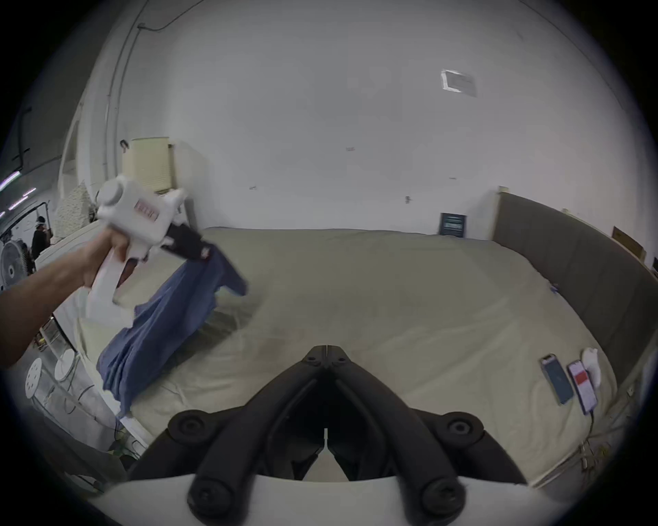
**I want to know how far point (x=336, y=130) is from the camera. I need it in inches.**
37.1 inches.

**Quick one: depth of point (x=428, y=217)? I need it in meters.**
1.063 meters.

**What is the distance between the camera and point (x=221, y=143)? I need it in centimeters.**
106.2 centimeters.

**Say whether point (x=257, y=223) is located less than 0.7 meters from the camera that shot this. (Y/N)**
N.

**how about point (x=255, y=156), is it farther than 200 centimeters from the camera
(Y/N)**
N.

